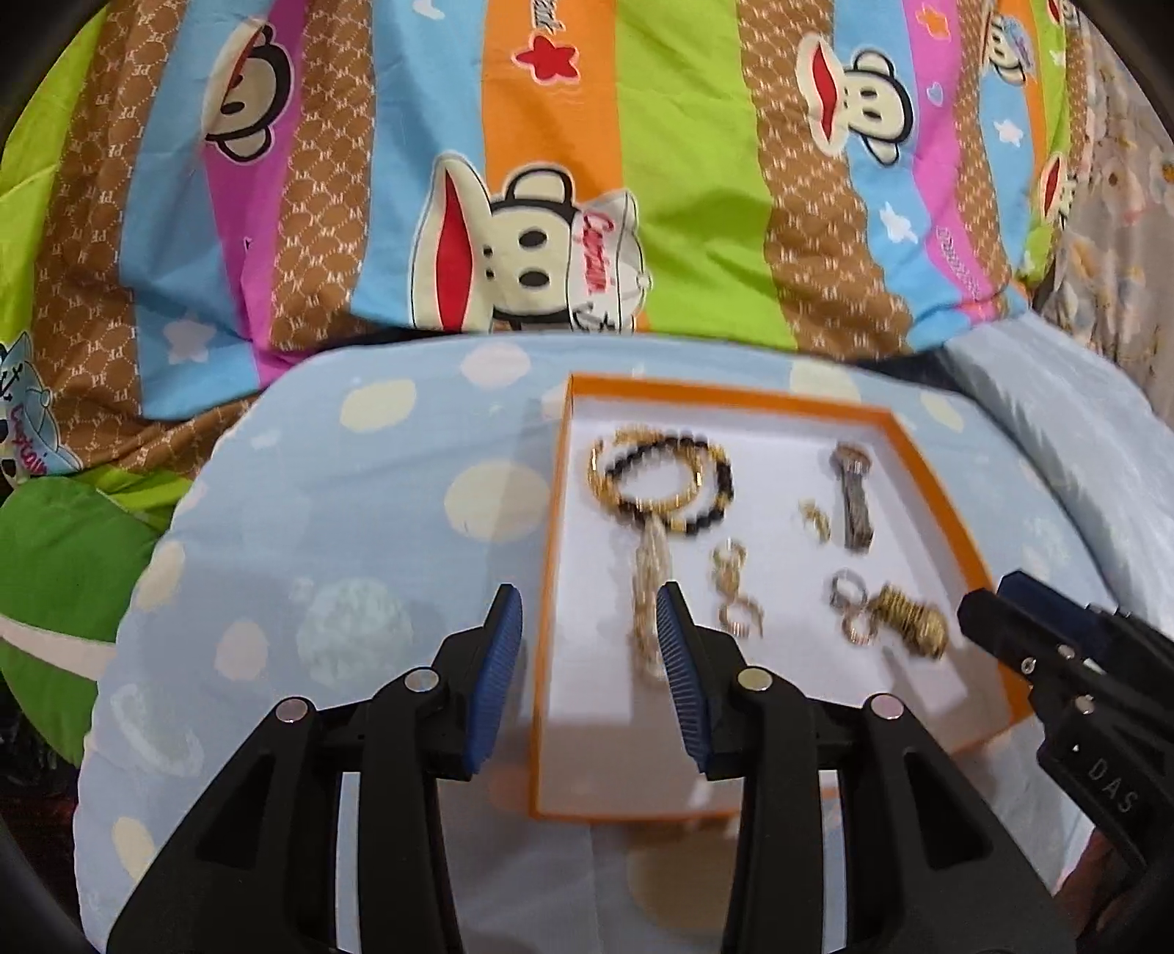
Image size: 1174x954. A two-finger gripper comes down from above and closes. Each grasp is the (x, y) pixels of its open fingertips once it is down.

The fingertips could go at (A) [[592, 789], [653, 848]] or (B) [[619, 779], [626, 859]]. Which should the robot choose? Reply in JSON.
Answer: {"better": "B", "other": "slips"}

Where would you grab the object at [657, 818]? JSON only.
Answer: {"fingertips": [[640, 759], [641, 875]]}

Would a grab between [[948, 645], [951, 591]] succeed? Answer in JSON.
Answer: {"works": false, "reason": "slips"}

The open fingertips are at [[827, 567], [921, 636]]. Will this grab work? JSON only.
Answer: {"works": false, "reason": "finger_hits_object"}

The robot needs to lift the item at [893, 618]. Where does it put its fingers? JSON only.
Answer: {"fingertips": [[899, 663], [913, 594]]}

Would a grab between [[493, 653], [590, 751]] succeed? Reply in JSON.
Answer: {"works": true}

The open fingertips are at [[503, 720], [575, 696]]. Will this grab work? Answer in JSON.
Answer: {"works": true}

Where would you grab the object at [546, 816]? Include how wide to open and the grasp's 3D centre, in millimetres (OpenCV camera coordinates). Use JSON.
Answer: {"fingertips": [[497, 713], [581, 703]], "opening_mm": 28, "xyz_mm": [-16, 77, 136]}

